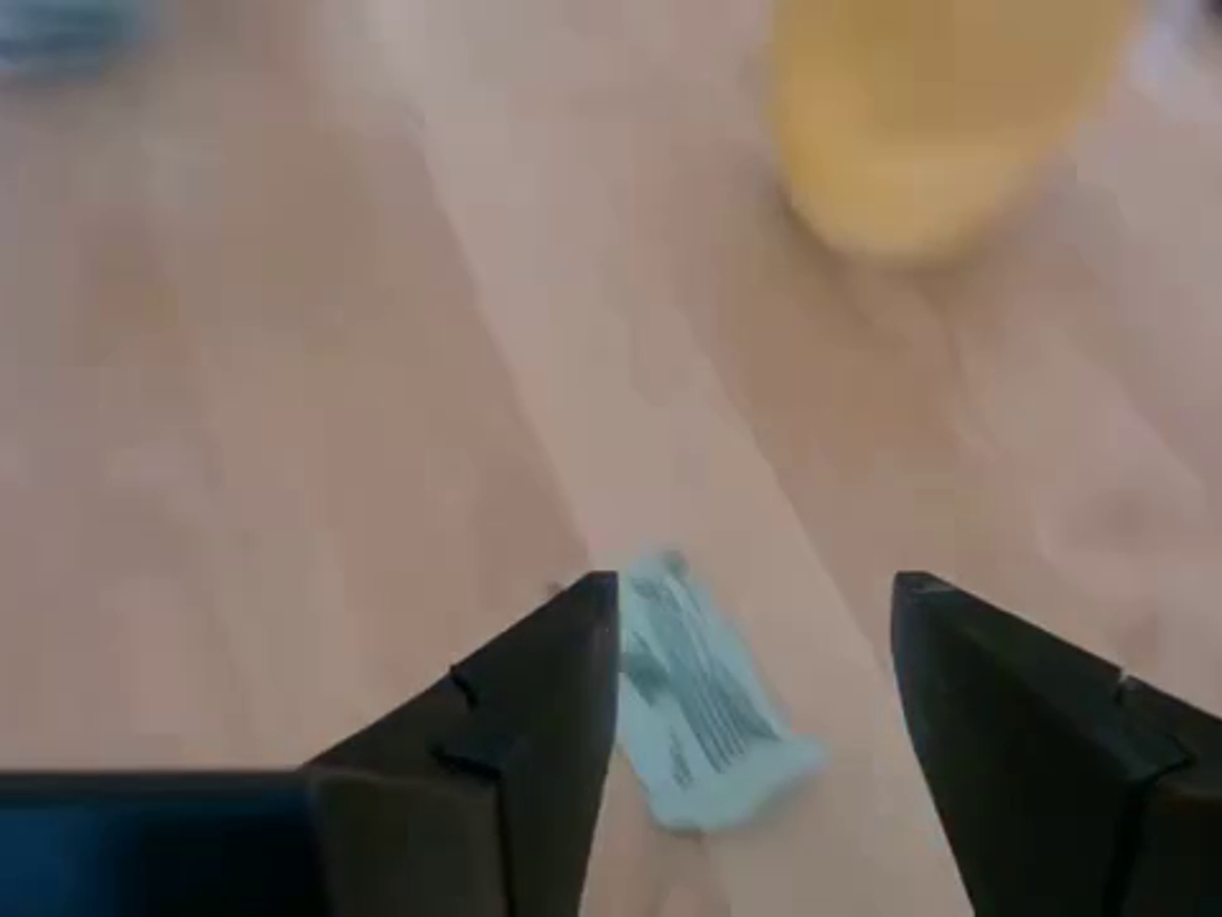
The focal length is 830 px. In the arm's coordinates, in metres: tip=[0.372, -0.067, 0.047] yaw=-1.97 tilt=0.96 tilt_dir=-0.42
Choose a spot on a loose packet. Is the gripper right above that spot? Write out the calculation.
Loose packet: at (696, 694)
Going straight down, the gripper lands at: (725, 722)
Offset right in the picture ≈ -0.005 m
Offset up in the picture ≈ 0.006 m
Picture right, in the arm's axes = (cos(yaw), sin(yaw)) = (cos(-1.97), sin(-1.97)) = (-0.389, -0.921)
Picture up, in the arm's axes = (-sin(yaw), cos(yaw)) = (0.921, -0.389)
Move = offset right × picture right + offset up × picture up = -0.005 × (-0.389, -0.921) + 0.006 × (0.921, -0.389) = (0.007, 0.002) m
Goal = tip + move = (0.372, -0.067) + (0.007, 0.002) = (0.379, -0.065) m
Distance to move = √(0.007² + 0.002²) = 0.007 m
Lined up (within 0.02 m)? 0.007 < 0.02, so yes
